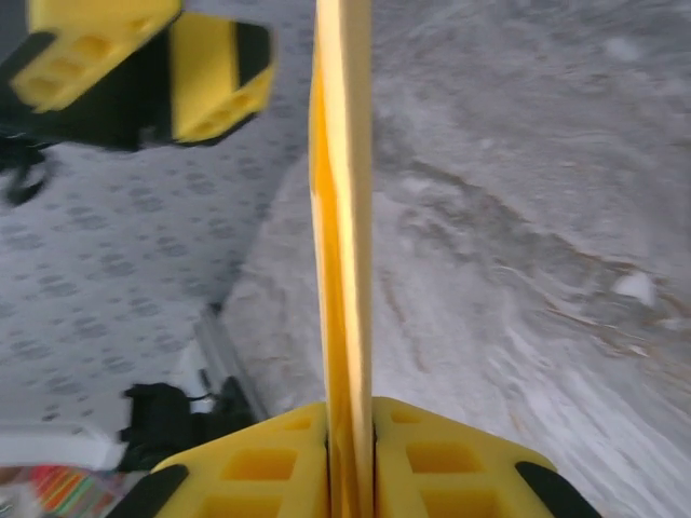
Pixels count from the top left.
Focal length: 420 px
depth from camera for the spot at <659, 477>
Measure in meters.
0.214 meters

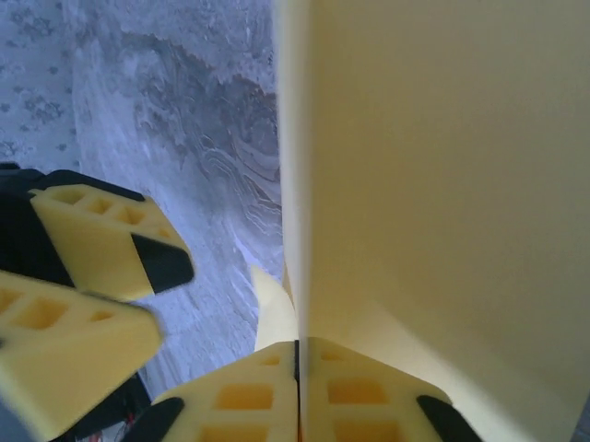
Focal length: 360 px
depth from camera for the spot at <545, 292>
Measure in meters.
0.073 meters

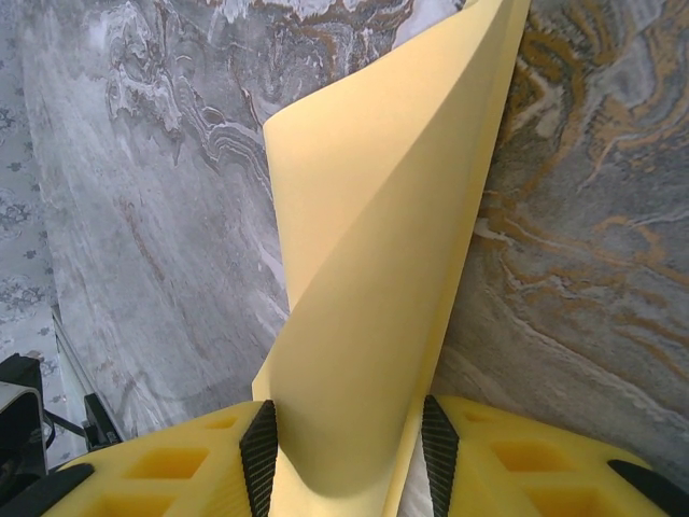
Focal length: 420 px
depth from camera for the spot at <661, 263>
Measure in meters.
0.061 meters

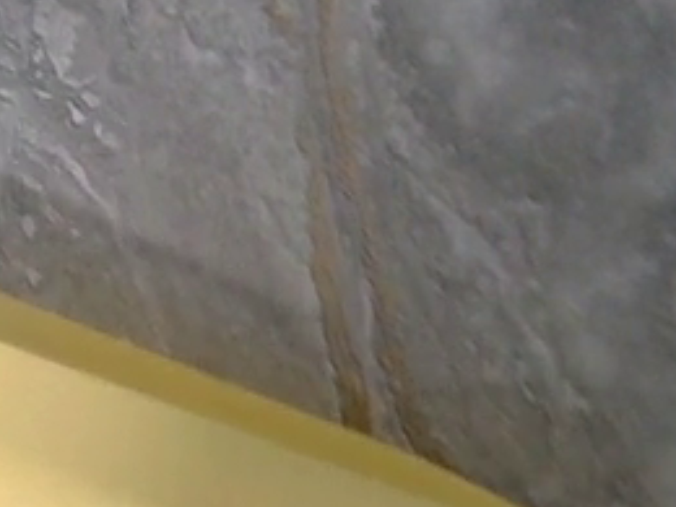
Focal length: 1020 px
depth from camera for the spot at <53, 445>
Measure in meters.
0.132 meters

